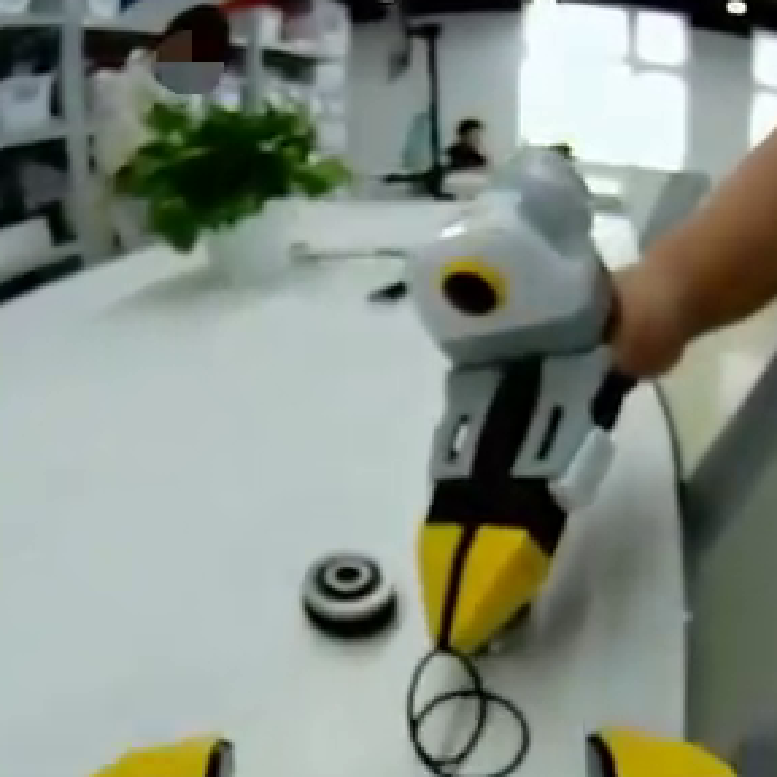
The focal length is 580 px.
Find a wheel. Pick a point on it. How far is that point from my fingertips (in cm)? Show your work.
Where the fingertips would meet: pixel (418, 745), depth ≈ 11.6 cm
Wheel: pixel (352, 592), depth ≈ 24.9 cm
Ahead = object depth - fingertip depth = 24.9 - 11.6 = 13.3 cm
Right of the fingertips ≈ -2.6 cm
Down from the fingertips ≈ -0.7 cm
Straight-line distance = √(ahead² + right² + down²) = √(13.3² + (-2.6)² + (-0.7)²) = 13.6 cm
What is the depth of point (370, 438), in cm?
40.2
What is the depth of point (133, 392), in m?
0.494
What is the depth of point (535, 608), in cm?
26.1
